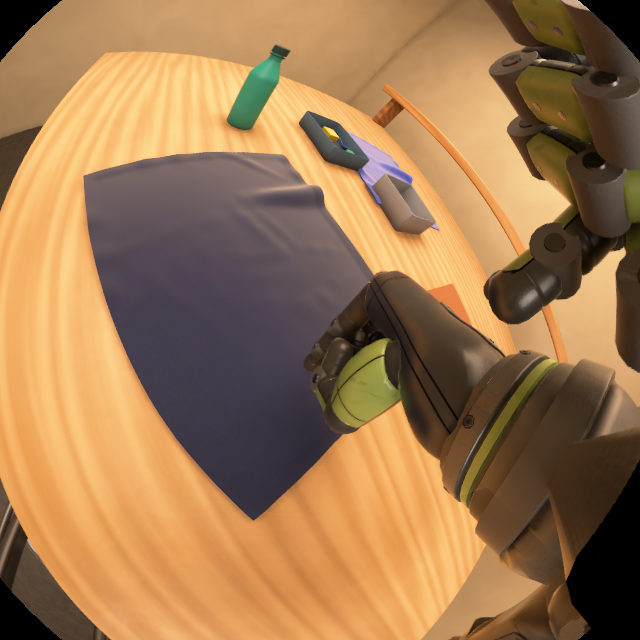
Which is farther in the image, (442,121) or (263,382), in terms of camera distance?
(442,121)

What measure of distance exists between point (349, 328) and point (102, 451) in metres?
0.216

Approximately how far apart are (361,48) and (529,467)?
2.694m

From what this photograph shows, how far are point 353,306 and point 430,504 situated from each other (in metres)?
0.346

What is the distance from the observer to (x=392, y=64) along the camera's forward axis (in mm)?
1352

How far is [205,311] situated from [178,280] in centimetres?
4.2

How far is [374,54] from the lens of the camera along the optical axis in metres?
1.277

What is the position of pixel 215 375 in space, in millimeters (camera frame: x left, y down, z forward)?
(91, 48, 198)

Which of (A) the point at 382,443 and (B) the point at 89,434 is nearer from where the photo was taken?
(B) the point at 89,434

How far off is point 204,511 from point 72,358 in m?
0.168

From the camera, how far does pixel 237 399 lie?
201 mm

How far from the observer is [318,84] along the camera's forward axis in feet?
5.050

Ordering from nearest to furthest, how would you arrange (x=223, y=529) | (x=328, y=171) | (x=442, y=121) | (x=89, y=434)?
1. (x=89, y=434)
2. (x=223, y=529)
3. (x=328, y=171)
4. (x=442, y=121)

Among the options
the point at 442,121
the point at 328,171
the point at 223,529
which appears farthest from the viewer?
the point at 442,121

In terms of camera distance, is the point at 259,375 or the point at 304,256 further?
the point at 304,256

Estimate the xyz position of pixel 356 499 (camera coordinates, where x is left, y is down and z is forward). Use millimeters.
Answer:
(-41, 200, 224)

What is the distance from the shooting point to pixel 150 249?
0.200 m

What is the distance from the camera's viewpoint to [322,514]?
0.648ft

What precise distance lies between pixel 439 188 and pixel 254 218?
1820 millimetres

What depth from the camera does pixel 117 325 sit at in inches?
6.29

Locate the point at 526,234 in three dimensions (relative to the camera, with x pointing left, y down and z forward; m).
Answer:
(-1.357, -0.562, 1.161)

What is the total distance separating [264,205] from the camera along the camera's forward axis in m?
0.307

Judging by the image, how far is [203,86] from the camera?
36.3 centimetres
